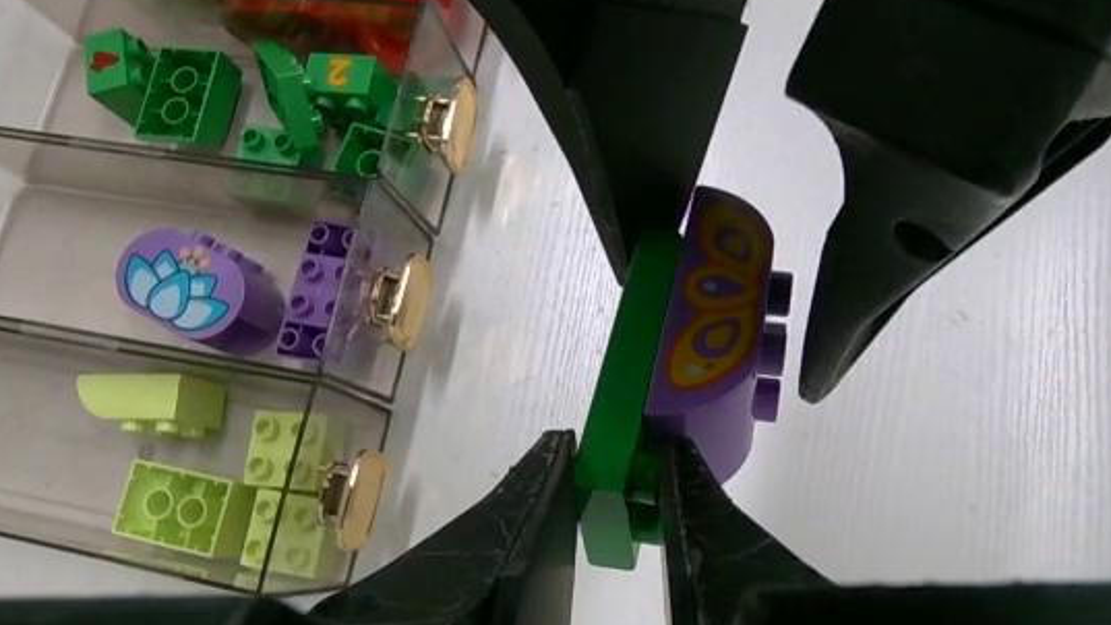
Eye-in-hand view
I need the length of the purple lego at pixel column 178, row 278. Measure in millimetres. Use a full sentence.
A ruler laid along the purple lego at pixel column 178, row 278 would read about 70 millimeters.
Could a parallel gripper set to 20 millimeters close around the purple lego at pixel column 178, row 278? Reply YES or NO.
NO.
